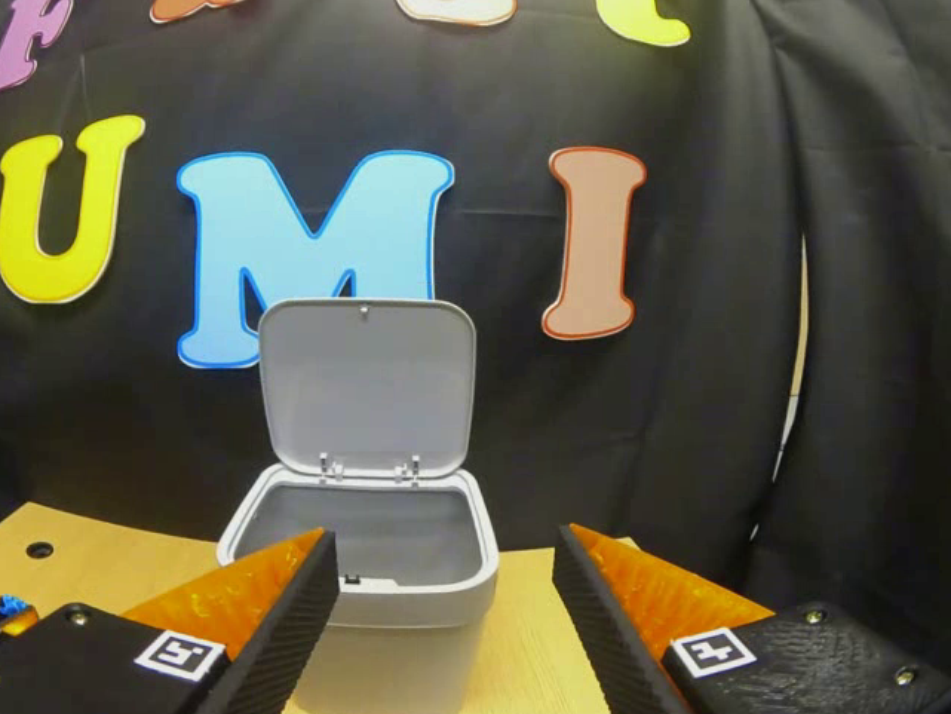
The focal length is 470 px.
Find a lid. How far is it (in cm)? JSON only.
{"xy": [364, 362], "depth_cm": 39.4}
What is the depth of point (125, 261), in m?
0.505
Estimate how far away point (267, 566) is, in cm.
11.2
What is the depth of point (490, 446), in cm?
64.7
